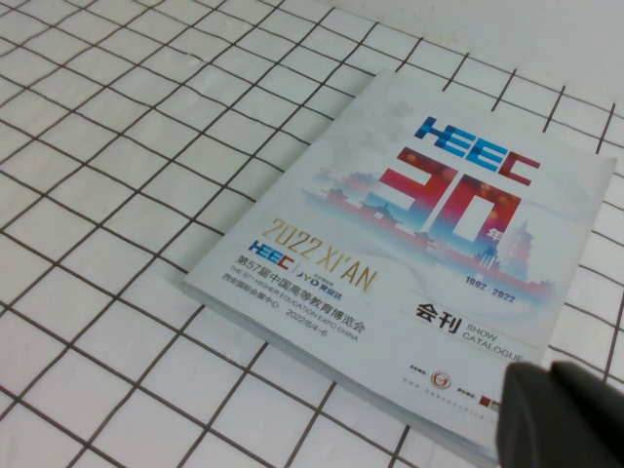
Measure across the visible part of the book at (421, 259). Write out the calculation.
Physical span ~ 21.7 cm
Opposite edges: (266, 193), (557, 318)
Span in pixels = sqrt((557 - 266)**2 + (318 - 193)**2) = 317 px
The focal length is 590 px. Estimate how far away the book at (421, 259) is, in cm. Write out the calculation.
Depth = focal length * physical span / span in pixels = 590 * 21.7 / 317 = 40.4 cm
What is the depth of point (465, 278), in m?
0.405
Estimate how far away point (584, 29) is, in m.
0.531
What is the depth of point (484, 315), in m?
0.387
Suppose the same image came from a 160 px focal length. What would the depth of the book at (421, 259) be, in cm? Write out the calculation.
Depth = focal length * physical span / span in pixels = 160 * 21.7 / 317 = 11.0 cm
